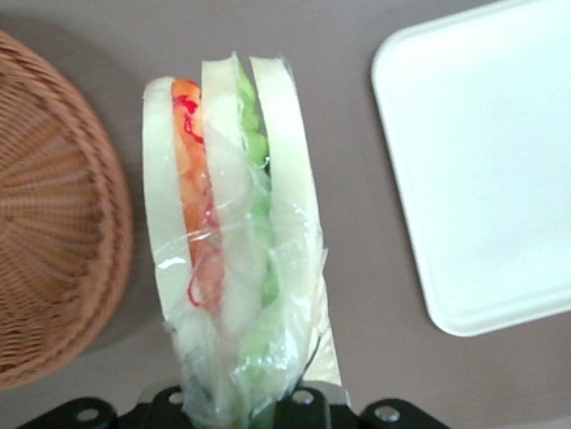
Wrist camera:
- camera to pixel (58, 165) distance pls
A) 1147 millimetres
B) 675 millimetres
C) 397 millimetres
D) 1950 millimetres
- C) 397 millimetres
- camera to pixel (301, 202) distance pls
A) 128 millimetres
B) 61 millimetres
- A) 128 millimetres
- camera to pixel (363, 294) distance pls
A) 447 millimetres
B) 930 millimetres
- A) 447 millimetres
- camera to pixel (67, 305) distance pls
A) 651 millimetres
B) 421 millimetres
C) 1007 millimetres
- B) 421 millimetres
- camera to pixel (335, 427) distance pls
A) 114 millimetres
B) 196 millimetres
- A) 114 millimetres
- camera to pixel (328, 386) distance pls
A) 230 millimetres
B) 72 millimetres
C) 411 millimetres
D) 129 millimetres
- D) 129 millimetres
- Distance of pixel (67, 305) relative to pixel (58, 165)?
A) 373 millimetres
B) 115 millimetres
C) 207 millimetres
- B) 115 millimetres
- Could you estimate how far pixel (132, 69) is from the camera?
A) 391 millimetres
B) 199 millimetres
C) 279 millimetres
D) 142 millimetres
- A) 391 millimetres
